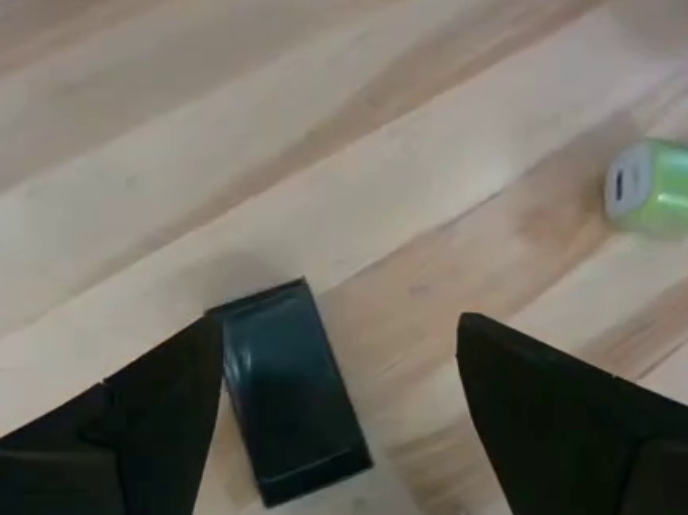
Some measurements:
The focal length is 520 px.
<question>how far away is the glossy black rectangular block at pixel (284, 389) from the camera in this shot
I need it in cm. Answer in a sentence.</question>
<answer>The glossy black rectangular block at pixel (284, 389) lies at roughly 15.6 centimetres from the camera.</answer>
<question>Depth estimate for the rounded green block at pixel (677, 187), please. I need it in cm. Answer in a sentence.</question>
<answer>From the viewpoint of this photo, the rounded green block at pixel (677, 187) is 19.2 centimetres away.</answer>
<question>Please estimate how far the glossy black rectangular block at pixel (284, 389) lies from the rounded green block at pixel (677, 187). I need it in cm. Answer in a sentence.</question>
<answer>A straight line from the glossy black rectangular block at pixel (284, 389) to the rounded green block at pixel (677, 187) would be 15.5 centimetres long.</answer>
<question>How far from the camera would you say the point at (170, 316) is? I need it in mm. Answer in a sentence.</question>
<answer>Relative to the camera, the point at (170, 316) sits at a depth of 170 millimetres.</answer>
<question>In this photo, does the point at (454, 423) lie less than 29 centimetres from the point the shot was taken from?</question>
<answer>yes</answer>
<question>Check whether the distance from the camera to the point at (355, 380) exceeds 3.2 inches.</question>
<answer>yes</answer>
